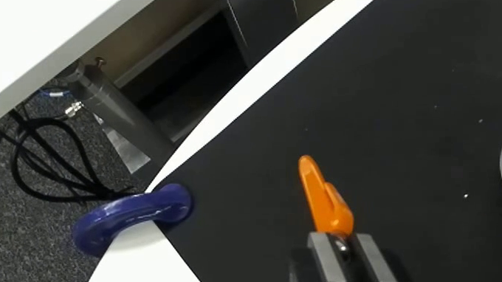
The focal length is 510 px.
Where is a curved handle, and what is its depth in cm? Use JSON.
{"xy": [163, 206], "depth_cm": 37.5}
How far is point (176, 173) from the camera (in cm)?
39.4
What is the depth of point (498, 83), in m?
0.353
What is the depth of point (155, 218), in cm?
38.2
